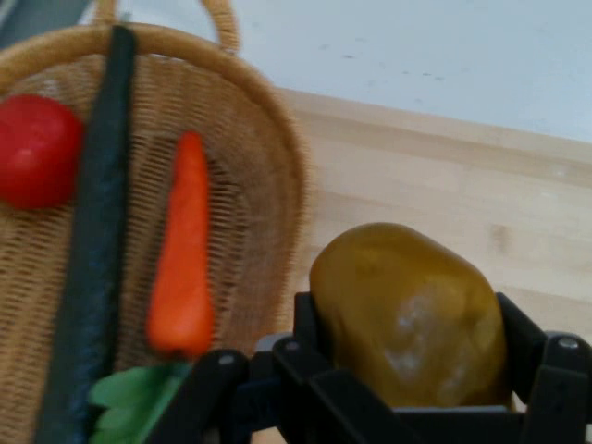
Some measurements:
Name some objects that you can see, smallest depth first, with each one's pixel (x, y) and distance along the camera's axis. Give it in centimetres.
green leafy vegetable: [134, 400], 31.0 cm
green cucumber: [85, 335], 33.3 cm
orange carrot: [180, 315], 34.0 cm
red tomato: [41, 137], 36.9 cm
wicker basket: [258, 159], 42.0 cm

